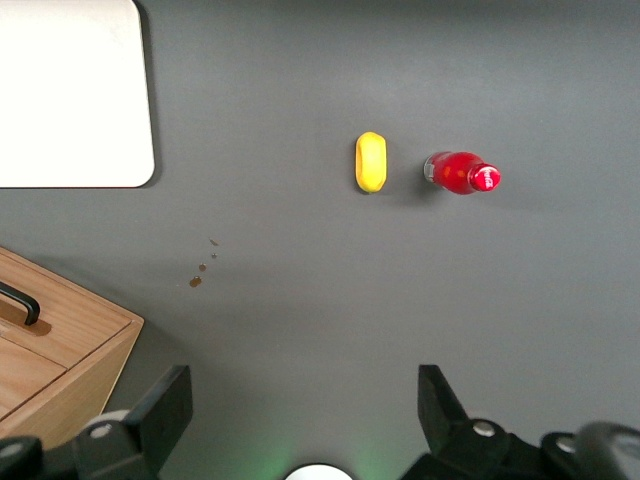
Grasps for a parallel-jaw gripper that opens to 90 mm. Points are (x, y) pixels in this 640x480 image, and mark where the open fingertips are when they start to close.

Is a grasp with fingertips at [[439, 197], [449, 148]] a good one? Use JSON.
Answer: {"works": false, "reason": "misses"}

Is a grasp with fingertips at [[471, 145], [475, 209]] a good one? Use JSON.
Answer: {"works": true}

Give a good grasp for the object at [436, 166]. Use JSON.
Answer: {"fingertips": [[464, 200], [475, 152]]}

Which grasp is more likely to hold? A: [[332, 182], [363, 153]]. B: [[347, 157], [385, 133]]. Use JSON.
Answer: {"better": "B", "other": "finger_hits_object"}

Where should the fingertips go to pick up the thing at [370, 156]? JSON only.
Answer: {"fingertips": [[348, 163], [391, 161]]}

